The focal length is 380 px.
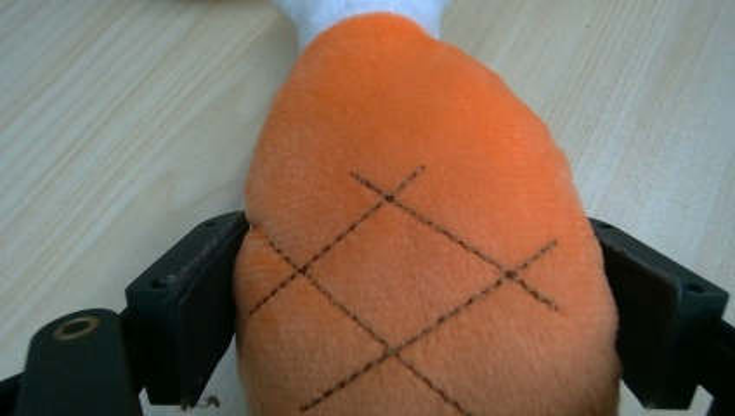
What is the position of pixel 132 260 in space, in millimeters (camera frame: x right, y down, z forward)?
(-71, 16, 113)

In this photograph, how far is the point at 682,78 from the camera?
0.420 ft

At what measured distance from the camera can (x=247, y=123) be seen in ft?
0.41

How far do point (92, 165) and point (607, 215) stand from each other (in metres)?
0.17

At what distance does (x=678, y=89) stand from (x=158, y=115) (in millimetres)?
177

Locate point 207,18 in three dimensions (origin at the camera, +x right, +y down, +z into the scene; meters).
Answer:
(-0.060, -0.071, 0.139)

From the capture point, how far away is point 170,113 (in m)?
0.13

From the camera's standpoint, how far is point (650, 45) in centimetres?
13.2

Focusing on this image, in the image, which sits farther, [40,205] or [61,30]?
[61,30]

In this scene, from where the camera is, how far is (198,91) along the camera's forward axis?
0.13 meters

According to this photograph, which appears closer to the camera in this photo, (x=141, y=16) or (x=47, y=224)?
(x=47, y=224)

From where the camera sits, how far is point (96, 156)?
0.12 meters

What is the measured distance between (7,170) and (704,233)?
8.68 inches

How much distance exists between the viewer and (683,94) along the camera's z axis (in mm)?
126

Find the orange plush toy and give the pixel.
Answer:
[416, 252]

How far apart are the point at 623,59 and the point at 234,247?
142mm

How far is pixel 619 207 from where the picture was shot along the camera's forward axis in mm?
115
